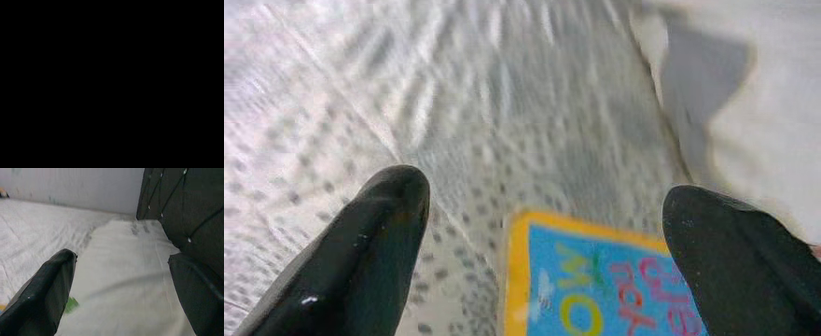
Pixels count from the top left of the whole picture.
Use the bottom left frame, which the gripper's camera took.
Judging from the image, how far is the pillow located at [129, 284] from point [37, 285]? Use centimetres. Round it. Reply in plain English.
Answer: About 20 cm, straight-line.
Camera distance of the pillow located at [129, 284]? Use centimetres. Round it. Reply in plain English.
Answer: Approximately 25 cm.
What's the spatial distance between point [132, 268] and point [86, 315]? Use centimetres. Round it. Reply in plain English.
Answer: Straight line: 12 cm.
